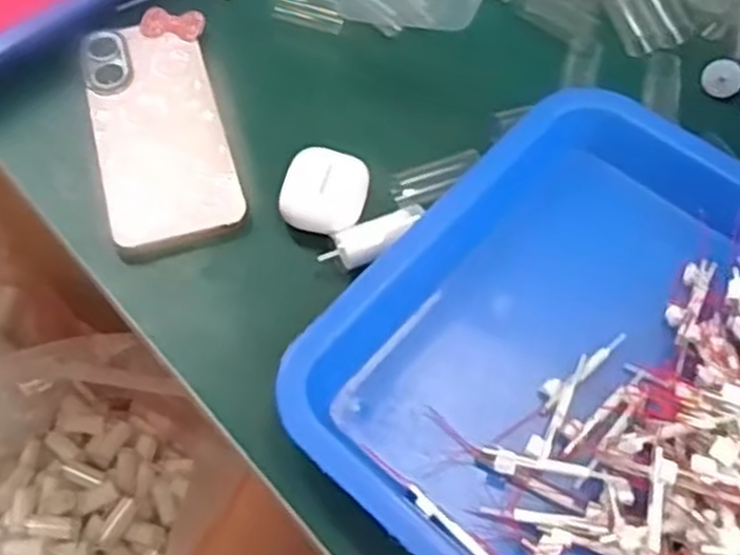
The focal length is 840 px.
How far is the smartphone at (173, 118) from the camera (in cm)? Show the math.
Edges: (145, 12), (201, 244)
Actual size across the line of sight: about 14.3 cm
Apparent size = sqrt((201 - 145)^2 + (244 - 12)^2) = 239 px
Distance from the camera = focal length * actual size / apparent size = 840 * 14.3 / 239 = 50.3 cm
